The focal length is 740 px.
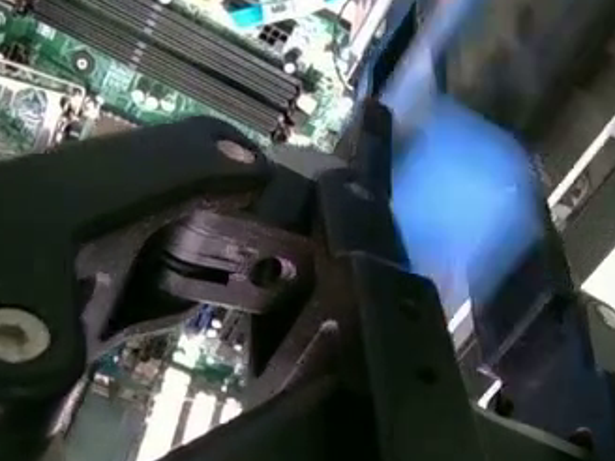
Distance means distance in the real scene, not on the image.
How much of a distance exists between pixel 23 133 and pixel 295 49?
0.504 feet

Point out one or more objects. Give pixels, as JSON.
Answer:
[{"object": "blue carrier", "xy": [471, 197]}]

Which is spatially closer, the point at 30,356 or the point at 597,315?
the point at 30,356

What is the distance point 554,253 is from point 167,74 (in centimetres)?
28.5

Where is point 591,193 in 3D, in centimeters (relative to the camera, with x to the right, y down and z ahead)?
(9.0, -1.2, 22.7)

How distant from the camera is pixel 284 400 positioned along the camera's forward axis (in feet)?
0.266

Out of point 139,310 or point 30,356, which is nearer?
point 30,356

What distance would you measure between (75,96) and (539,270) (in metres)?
0.317

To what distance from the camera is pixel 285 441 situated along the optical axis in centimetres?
7.6

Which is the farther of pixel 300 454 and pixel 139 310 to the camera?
pixel 139 310

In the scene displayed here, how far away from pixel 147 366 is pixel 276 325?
1.212 feet

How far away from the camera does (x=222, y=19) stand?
36.3 cm

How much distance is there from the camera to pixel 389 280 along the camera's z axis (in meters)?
0.094

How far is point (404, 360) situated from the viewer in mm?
82

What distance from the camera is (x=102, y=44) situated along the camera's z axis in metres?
0.373

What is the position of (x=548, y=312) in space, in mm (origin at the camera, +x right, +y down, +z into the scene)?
(41, 14, 122)

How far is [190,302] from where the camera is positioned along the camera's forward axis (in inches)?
4.16

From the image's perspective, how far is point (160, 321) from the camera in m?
0.104
